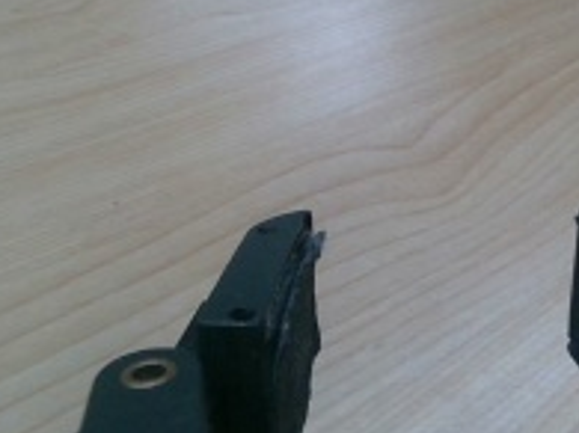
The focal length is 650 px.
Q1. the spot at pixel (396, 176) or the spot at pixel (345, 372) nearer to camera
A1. The spot at pixel (345, 372).

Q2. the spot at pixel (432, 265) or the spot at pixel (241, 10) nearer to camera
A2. The spot at pixel (432, 265).

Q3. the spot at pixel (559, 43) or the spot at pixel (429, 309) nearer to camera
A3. The spot at pixel (429, 309).

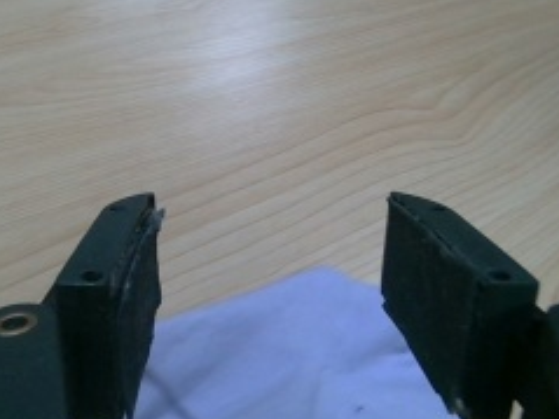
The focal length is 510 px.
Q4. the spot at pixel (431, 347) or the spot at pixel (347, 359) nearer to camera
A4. The spot at pixel (431, 347).

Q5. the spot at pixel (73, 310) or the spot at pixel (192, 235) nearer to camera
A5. The spot at pixel (73, 310).

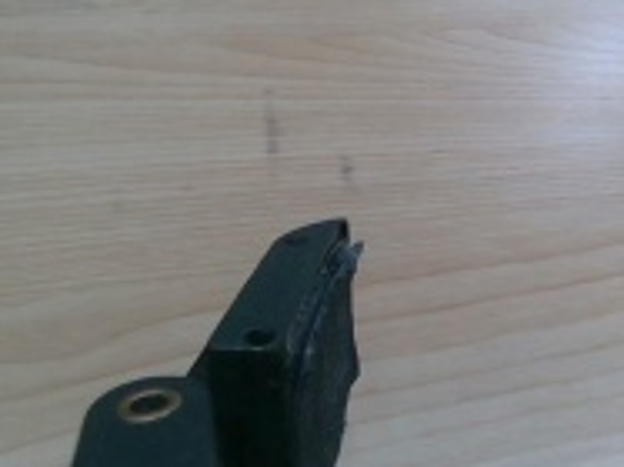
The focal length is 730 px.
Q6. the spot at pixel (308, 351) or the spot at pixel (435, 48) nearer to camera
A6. The spot at pixel (308, 351).

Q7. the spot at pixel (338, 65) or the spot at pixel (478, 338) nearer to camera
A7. The spot at pixel (478, 338).

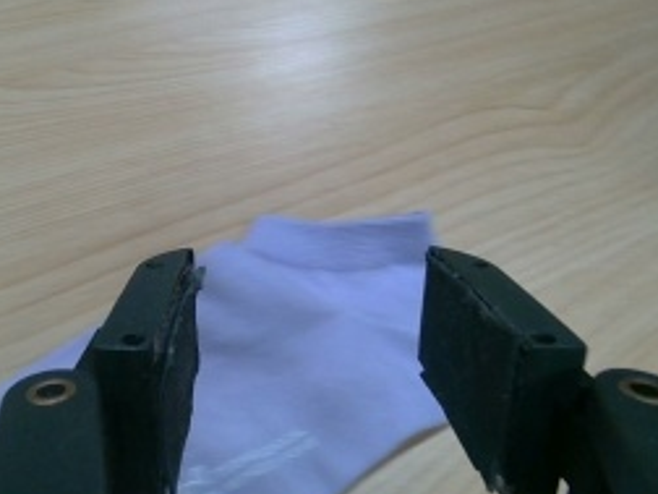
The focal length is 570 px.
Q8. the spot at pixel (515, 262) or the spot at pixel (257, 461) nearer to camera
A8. The spot at pixel (257, 461).

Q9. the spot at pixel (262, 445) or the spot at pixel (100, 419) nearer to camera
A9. The spot at pixel (100, 419).

